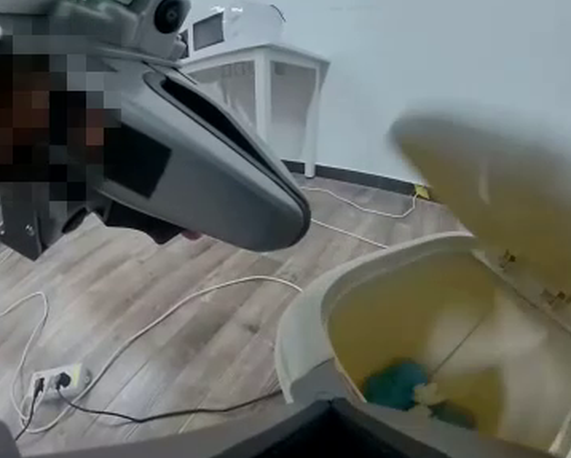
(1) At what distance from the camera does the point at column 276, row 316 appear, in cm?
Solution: 67.6
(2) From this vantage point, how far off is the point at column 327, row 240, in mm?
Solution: 1030
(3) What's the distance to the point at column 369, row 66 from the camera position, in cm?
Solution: 134.2
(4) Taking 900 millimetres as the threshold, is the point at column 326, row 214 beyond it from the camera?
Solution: yes
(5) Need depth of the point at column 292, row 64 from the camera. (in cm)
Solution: 126.2
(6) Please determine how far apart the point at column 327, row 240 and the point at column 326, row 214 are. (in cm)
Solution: 26.3
